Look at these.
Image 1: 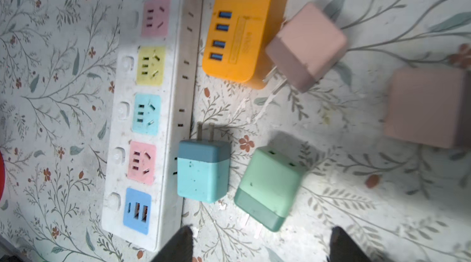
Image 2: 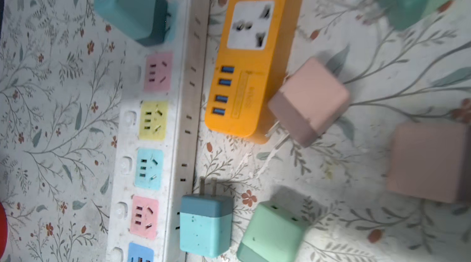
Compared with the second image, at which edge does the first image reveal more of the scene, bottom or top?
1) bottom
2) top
1
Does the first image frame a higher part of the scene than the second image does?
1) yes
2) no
2
